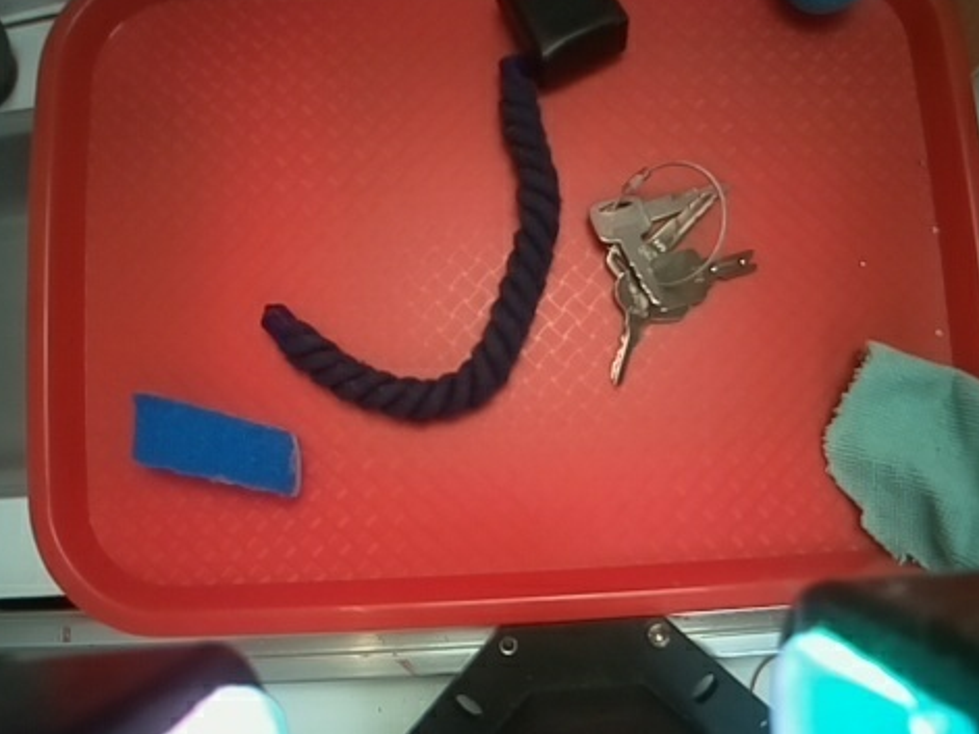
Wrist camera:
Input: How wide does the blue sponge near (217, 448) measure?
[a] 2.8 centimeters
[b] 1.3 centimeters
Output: a
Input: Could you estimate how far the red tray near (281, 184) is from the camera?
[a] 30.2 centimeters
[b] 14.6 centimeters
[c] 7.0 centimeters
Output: a
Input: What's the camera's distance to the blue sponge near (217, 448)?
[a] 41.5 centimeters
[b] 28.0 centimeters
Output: b
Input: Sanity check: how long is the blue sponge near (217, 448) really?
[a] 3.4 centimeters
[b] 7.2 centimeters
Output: b
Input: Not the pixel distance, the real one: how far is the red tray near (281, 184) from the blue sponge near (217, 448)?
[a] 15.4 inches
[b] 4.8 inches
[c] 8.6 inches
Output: b
